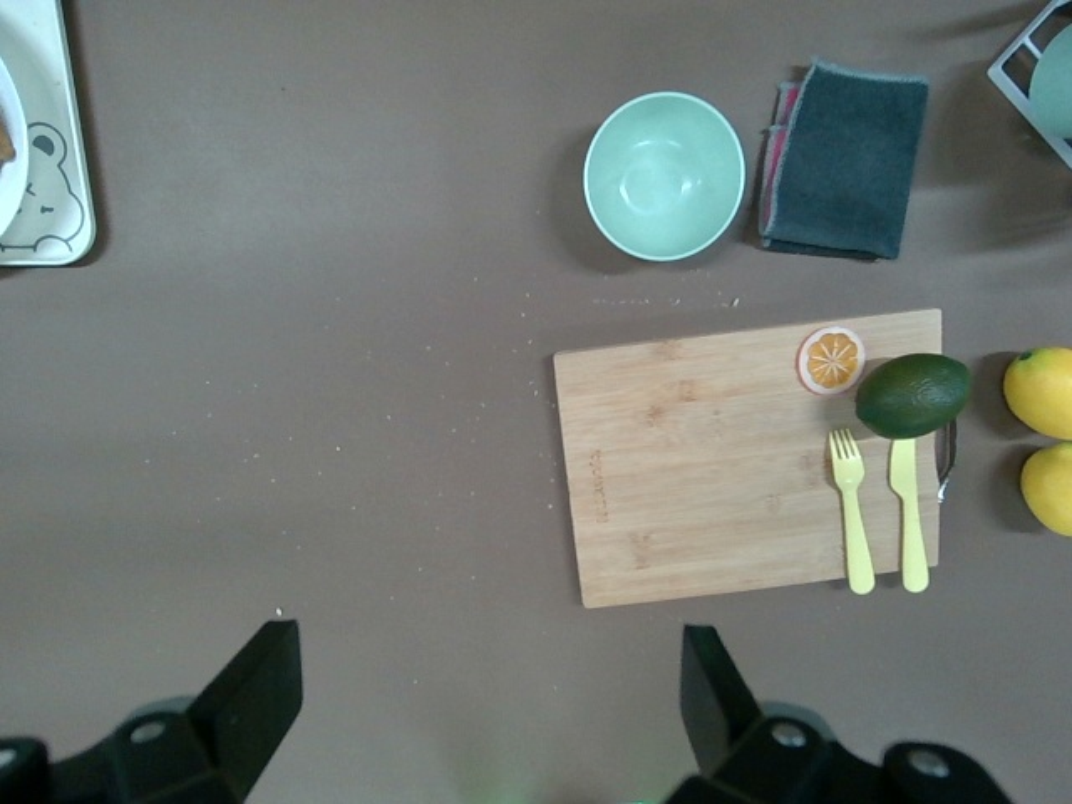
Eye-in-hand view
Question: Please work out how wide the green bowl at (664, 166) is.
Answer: approximately 11.9 centimeters

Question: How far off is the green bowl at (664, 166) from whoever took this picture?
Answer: approximately 51.2 centimeters

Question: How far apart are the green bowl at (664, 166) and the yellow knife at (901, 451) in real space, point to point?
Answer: approximately 31.8 centimeters

